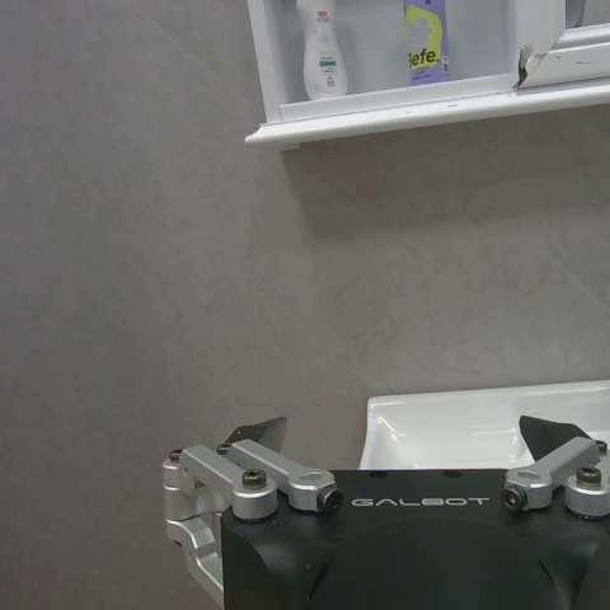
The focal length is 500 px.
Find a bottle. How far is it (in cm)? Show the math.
Location: (323, 73)
Edges: (305, 49), (339, 46)
Size in pixels = √((339 − 305)² + (49 − 46)²) = 34 px
True size ≈ 3.9 cm
Distance = focal length × true size ÷ size in pixels = 500 × 3.9 ÷ 34 = 57.4 cm
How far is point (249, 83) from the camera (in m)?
0.644
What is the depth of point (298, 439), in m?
0.782
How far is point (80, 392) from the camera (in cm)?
79.8
